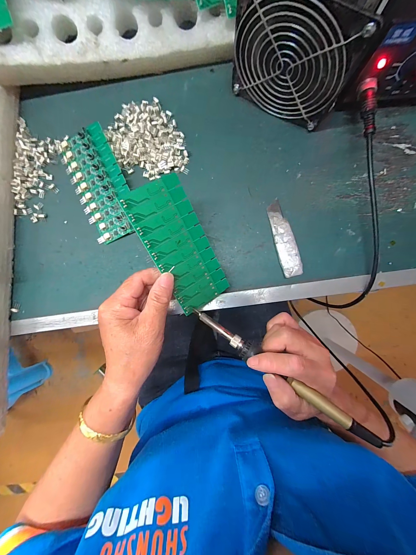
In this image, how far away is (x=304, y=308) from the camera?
41.50 inches

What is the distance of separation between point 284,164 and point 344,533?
1.167ft

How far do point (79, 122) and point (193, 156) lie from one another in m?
0.161

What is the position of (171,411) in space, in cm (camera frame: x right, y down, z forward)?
(-5.6, 20.4, 32.9)

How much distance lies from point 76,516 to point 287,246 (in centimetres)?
35.5

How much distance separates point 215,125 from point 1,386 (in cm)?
44.5

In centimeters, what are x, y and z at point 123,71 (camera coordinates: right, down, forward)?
(-10.6, -25.9, 27.2)

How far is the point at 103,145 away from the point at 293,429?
0.408 m

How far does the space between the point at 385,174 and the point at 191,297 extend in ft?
0.936

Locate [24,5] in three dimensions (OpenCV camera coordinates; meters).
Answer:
(-0.200, -0.296, 0.235)

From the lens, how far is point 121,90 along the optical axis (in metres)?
0.289

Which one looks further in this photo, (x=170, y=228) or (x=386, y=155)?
(x=386, y=155)

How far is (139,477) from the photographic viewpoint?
210 millimetres

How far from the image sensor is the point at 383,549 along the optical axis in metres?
0.152

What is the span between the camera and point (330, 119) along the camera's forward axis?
27.4 cm

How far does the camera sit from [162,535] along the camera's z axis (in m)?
0.165

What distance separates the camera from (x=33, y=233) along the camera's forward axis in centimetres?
29.5

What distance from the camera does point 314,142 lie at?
27.4cm

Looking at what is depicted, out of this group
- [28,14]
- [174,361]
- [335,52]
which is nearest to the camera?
[335,52]

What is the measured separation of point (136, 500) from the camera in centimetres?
19.1

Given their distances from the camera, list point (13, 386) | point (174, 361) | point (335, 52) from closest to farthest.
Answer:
point (335, 52) < point (174, 361) < point (13, 386)

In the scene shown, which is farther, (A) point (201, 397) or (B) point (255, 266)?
(A) point (201, 397)
